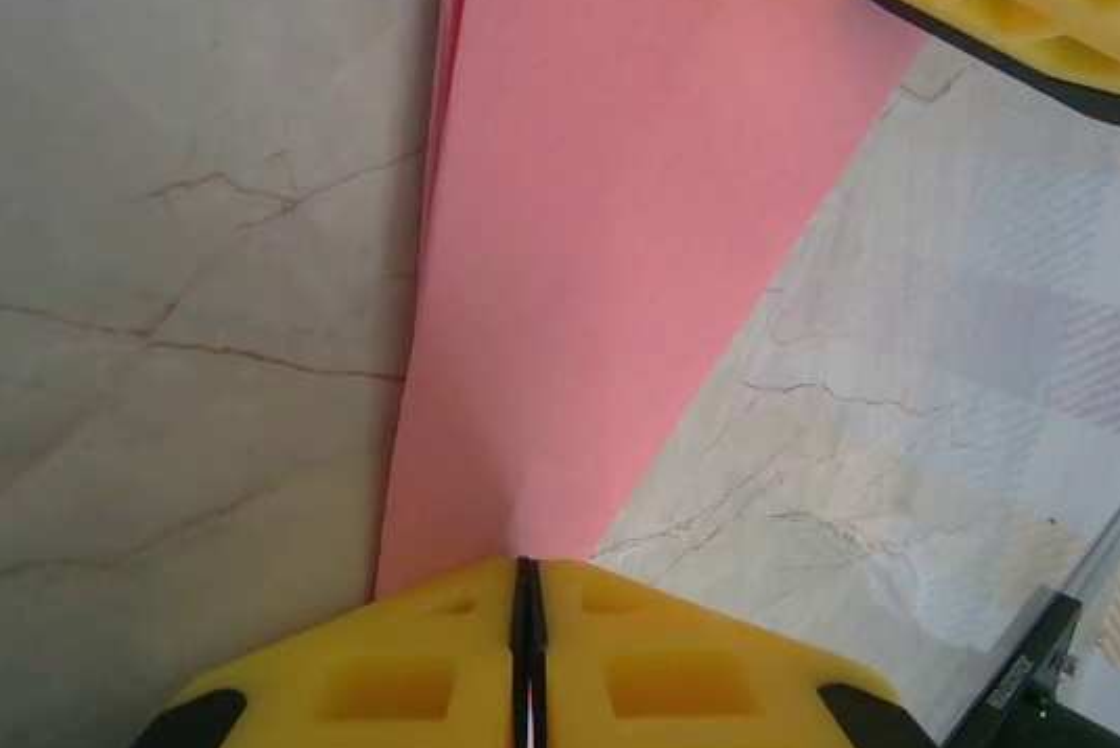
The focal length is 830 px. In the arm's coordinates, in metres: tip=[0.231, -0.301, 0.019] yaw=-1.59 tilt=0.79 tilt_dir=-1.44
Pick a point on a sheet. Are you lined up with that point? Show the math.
Sheet: pixel (595, 204)
Where the gripper would land if it went straight down: (506, 587)
Gap right in the image ≈ 0.013 m
Gap up in the image ≈ 0.043 m
Image right, in the arm's axes = (cos(yaw), sin(yaw)) = (cos(-1.59), sin(-1.59)) = (-0.019, -1.000)
Image up, in the arm's axes = (-sin(yaw), cos(yaw)) = (1.000, -0.019)
Move = gap right × image right + gap up × image up = 0.013 × (-0.019, -1.000) + 0.043 × (1.000, -0.019) = (0.043, -0.014) m
New position = tip + move = (0.231, -0.301) + (0.043, -0.014) = (0.274, -0.315) m
Length of the move = √(0.043² + (-0.014)²) = 0.045 m
Lined up (within 0.02 m)? 0.045 ≥ 0.02, so no
